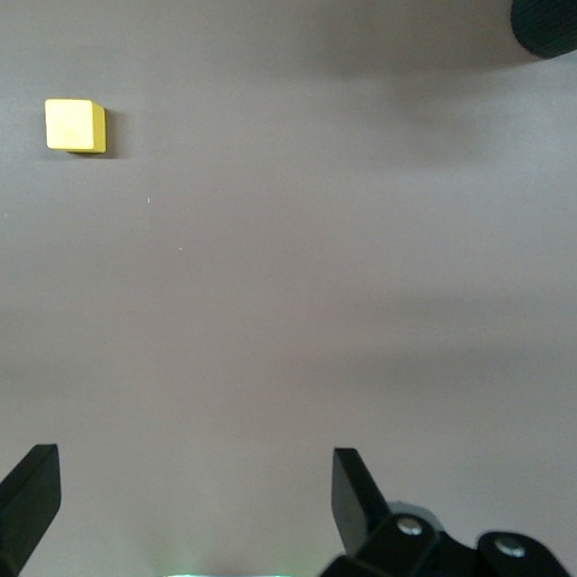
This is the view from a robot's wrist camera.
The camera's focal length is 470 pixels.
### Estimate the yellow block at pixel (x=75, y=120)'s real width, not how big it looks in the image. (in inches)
2.4 inches

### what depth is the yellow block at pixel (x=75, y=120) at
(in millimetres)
479 millimetres

